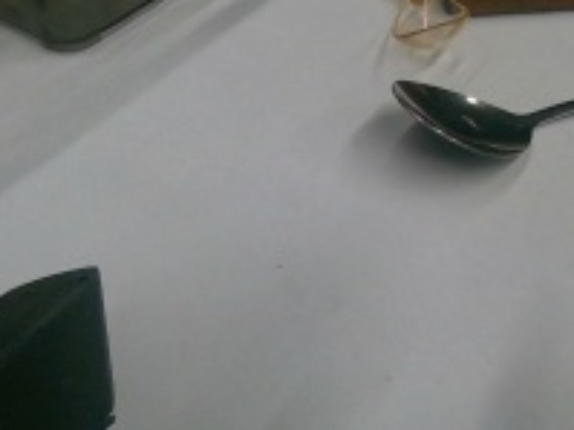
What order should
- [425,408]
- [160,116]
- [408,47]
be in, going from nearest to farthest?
[425,408]
[160,116]
[408,47]

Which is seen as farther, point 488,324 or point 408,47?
point 408,47

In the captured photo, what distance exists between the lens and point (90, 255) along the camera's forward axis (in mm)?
162

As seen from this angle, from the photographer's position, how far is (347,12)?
0.235m

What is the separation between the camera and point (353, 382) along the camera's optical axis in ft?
0.456

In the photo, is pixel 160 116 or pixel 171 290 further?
pixel 160 116

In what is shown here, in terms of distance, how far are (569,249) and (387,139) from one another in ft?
0.204

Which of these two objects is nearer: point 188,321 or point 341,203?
point 188,321

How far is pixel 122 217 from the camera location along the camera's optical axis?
17.0cm

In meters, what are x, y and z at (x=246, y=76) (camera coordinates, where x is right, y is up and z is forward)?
(-0.013, 0.045, 0.209)

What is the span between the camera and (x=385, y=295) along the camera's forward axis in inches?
6.06

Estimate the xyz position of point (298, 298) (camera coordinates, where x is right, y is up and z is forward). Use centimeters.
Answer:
(0.3, -2.1, 15.3)

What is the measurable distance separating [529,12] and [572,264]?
0.397ft

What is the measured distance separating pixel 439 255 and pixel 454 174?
1.21 inches

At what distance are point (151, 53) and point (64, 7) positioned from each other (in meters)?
0.029

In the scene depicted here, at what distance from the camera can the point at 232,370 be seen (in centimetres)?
14.1

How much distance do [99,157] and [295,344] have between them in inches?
3.20

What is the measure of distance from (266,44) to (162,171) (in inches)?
2.65

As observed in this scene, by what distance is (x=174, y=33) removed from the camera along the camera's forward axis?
0.732ft

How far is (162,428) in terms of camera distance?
0.132 m

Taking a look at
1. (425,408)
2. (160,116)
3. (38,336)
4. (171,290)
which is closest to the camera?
(38,336)

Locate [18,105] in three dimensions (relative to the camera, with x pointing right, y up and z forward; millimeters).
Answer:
(-79, 32, 197)

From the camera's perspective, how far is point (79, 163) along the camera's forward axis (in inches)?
7.18
